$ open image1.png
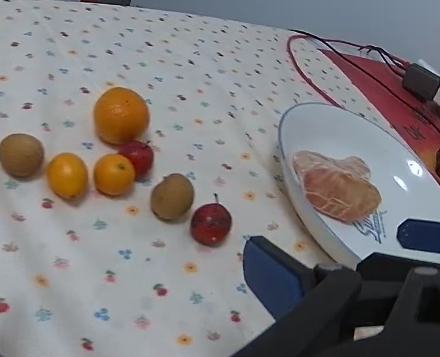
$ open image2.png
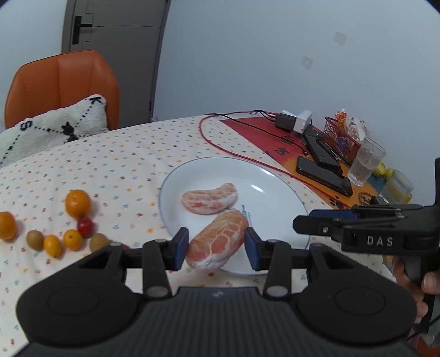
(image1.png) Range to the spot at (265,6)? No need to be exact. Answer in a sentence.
Along the camera's viewing axis, the spot at (265,6) is 1358 mm out.
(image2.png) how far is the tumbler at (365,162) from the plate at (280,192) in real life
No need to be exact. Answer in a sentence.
As the crow flies, the plate at (280,192) to the tumbler at (365,162) is 323 mm.
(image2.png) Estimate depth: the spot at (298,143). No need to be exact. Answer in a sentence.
Looking through the camera, the spot at (298,143) is about 587 mm away.
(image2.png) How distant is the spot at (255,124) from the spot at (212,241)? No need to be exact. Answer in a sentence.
The spot at (255,124) lies at a distance from the spot at (212,241) of about 538 mm.
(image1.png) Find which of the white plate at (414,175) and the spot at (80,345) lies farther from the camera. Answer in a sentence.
Of the white plate at (414,175) and the spot at (80,345), the camera is farther from the white plate at (414,175).
